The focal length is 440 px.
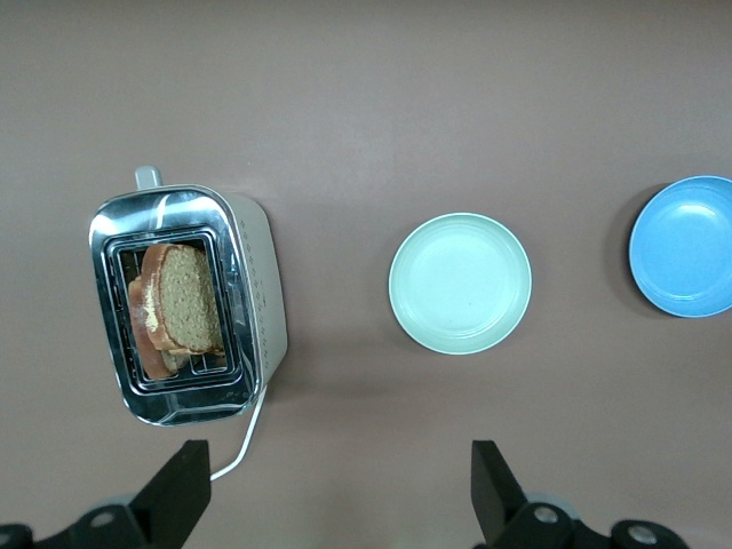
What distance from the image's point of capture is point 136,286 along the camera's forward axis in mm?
416

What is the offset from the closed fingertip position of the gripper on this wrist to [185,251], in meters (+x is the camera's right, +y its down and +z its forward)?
(-0.174, -0.091, 0.279)

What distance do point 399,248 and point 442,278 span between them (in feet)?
0.255

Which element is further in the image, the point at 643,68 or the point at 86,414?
the point at 86,414

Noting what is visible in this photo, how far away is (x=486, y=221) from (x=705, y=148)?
327 millimetres

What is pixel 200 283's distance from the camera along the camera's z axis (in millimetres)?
466

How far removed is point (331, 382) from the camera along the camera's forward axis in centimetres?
65.6

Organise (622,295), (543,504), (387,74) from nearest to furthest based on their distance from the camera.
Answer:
(543,504), (387,74), (622,295)

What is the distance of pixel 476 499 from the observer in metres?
0.140

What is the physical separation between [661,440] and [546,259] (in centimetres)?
34.0

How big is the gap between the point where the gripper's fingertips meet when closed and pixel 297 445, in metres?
0.547

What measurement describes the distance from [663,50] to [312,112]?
487mm

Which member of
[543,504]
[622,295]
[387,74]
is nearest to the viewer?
[543,504]

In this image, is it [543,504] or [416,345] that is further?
[416,345]

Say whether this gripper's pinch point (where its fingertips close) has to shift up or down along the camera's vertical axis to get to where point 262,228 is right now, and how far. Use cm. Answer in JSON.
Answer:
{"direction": "up", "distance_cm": 12.8}

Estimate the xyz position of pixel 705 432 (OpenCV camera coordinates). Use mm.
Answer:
(512, 234, 671)

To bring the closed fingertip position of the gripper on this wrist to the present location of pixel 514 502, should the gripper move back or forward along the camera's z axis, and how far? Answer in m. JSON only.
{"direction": "back", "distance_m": 0.052}

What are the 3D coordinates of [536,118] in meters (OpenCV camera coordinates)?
(0.232, -0.223, 0.610)

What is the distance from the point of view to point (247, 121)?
0.607 meters

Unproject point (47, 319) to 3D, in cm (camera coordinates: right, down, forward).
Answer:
(-47.0, 5.8, 64.0)

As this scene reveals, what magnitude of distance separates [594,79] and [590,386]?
1.441 feet

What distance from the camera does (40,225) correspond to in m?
0.623

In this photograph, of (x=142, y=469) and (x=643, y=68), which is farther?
(x=142, y=469)

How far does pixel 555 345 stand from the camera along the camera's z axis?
65.2 cm

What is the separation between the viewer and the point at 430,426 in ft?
2.186

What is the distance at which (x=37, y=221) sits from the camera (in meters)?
0.622

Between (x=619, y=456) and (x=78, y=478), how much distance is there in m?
0.830
